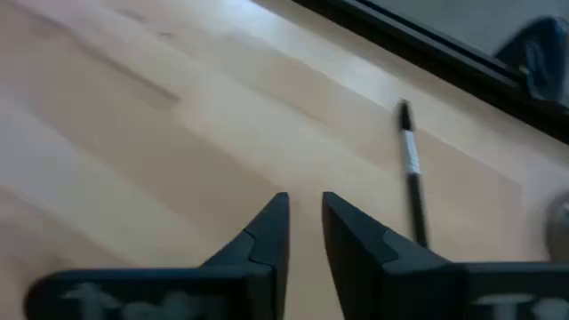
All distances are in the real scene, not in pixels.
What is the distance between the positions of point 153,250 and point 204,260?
0.025 meters

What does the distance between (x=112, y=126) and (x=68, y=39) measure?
80 mm

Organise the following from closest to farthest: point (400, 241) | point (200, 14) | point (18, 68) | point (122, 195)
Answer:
point (400, 241)
point (122, 195)
point (18, 68)
point (200, 14)

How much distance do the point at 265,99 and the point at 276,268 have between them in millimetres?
142

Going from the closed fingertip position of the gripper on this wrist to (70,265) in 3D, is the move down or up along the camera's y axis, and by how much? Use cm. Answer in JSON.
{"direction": "down", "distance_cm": 3.2}

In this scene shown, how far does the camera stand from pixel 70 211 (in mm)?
144

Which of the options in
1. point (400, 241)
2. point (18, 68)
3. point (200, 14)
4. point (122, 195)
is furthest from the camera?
point (200, 14)

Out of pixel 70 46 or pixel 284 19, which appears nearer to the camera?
pixel 70 46

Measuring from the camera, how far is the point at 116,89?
0.179 m

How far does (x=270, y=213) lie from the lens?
0.084 m

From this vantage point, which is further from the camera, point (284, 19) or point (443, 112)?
point (284, 19)

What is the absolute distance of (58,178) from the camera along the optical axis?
0.150 meters

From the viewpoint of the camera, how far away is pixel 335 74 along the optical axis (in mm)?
205

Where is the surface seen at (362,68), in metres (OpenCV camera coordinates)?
(0.058, -0.064, 0.210)

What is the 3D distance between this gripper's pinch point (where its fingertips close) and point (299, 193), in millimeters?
53

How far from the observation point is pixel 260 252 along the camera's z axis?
0.208ft

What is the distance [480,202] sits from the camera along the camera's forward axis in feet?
0.562

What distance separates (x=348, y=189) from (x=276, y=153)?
46 mm

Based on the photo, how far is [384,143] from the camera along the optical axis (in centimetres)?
18.3

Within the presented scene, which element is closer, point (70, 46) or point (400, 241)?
point (400, 241)

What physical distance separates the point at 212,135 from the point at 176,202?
0.144 feet

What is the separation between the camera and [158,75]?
7.37 inches

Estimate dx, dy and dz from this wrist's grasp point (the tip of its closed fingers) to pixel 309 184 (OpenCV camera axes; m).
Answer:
(0.005, -0.003, 0.056)

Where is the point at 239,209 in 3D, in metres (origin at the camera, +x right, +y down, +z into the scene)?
(-0.023, 0.028, 0.154)

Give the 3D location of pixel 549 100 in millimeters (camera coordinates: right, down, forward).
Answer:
(176, -37, 188)

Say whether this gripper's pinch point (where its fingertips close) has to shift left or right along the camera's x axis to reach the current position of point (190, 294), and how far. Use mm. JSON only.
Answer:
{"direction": "left", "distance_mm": 21}

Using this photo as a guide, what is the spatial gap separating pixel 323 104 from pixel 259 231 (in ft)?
0.441
